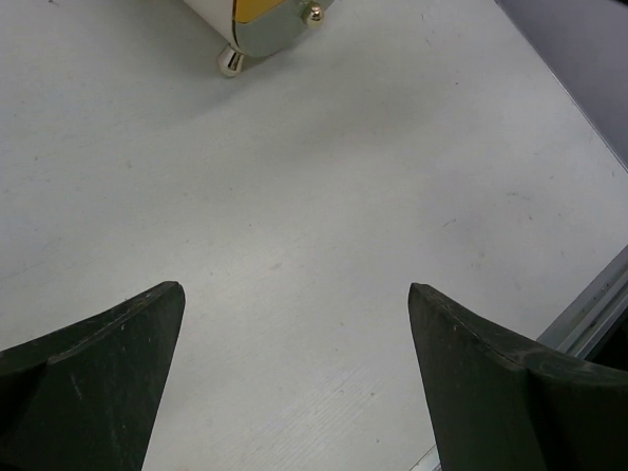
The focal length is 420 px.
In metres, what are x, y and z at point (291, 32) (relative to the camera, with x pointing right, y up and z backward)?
(-0.023, 0.206, -0.423)

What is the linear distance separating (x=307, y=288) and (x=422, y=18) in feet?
1.39

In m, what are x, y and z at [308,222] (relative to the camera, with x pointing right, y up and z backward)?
(-0.005, 0.012, -0.397)

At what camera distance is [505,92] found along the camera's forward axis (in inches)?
22.59

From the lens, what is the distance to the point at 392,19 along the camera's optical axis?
0.55 m

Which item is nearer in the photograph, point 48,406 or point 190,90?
point 48,406

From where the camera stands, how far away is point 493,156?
0.52 meters

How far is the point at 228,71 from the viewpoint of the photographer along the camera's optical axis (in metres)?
0.42

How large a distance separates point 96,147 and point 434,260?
337 millimetres

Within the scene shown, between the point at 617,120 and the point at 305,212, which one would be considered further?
the point at 617,120

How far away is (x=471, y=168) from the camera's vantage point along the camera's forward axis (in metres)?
0.50

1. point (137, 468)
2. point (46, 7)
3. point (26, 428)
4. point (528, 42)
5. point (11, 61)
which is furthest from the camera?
point (528, 42)

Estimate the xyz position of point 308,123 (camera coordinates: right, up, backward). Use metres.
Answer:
(-0.006, 0.118, -0.438)

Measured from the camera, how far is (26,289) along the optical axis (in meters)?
0.30

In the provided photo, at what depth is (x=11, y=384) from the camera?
0.214 feet

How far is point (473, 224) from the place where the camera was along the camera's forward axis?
1.537 feet

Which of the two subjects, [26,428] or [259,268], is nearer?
[26,428]

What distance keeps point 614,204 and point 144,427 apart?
2.157 feet

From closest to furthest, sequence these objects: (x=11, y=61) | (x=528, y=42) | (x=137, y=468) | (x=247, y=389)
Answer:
(x=137, y=468) < (x=247, y=389) < (x=11, y=61) < (x=528, y=42)

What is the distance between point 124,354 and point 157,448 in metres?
0.23

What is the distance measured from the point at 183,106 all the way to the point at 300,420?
11.88 inches

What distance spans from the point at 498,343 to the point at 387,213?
34.8cm

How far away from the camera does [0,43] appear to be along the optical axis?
1.158 feet
